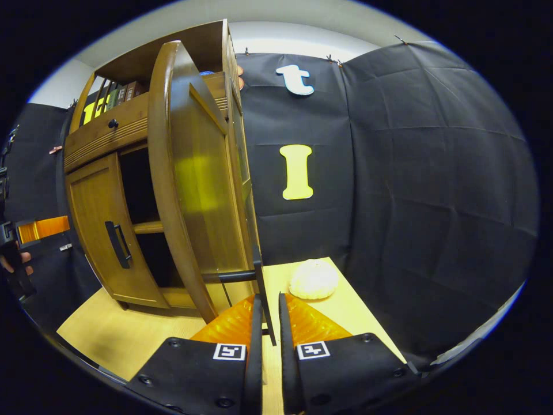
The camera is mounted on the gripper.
[request] Compute the depth of point (273, 128) in camera coordinates. Answer in a sentence.
[reply] That's 87.4 centimetres.
[request] Is point (387, 149) in excess of 40 centimetres from the lens? True or false?
[reply] true
[request] Is point (284, 226) out past 50 centimetres from the camera? True or false?
[reply] true
